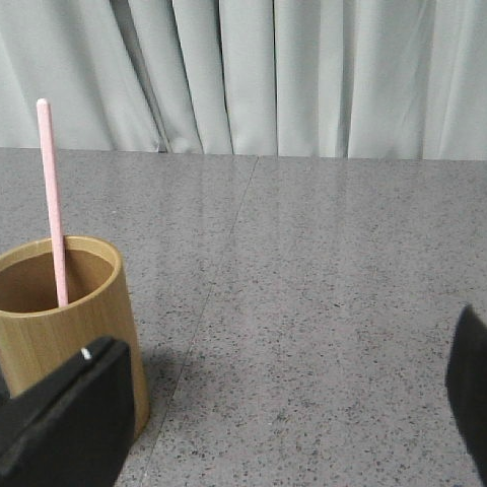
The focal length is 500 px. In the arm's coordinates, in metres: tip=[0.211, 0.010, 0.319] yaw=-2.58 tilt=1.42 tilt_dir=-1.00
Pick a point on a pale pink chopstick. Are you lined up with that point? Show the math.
Pale pink chopstick: at (44, 116)
Where the gripper would land if it went straight down: below the picture
Gap right in the picture ~ -0.152 m
Gap up in the picture ~ 0.227 m
Picture right, in the arm's axes = (cos(yaw), sin(yaw)) = (cos(-2.58), sin(-2.58)) = (-0.846, -0.533)
Picture up, in the arm's axes = (-sin(yaw), cos(yaw)) = (0.533, -0.846)
Move = gap right * picture right + gap up * picture up = -0.152 * (-0.846, -0.533) + 0.227 * (0.533, -0.846) = (0.250, -0.111) m
New position = tip + move = (0.211, 0.010) + (0.250, -0.111) = (0.461, -0.101) m
Length of the move = sqrt(0.250**2 + (-0.111)**2) = 0.274 m
Lined up (within 0.02 m)? 0.274 >= 0.02, so no
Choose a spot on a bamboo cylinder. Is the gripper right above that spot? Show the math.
Bamboo cylinder: at (32, 334)
Where the gripper would land if it went straight down: below the picture
Gap right in the picture ~ -0.139 m
Gap up in the picture ~ 0.121 m
Picture right, in the arm's axes = (cos(yaw), sin(yaw)) = (cos(-2.58), sin(-2.58)) = (-0.846, -0.533)
Picture up, in the arm's axes = (-sin(yaw), cos(yaw)) = (0.533, -0.846)
Move = gap right * picture right + gap up * picture up = -0.139 * (-0.846, -0.533) + 0.121 * (0.533, -0.846) = (0.182, -0.028) m
New position = tip + move = (0.211, 0.010) + (0.182, -0.028) = (0.393, -0.018) m
Length of the move = sqrt(0.182**2 + (-0.028)**2) = 0.184 m
Lined up (within 0.02 m)? 0.184 >= 0.02, so no
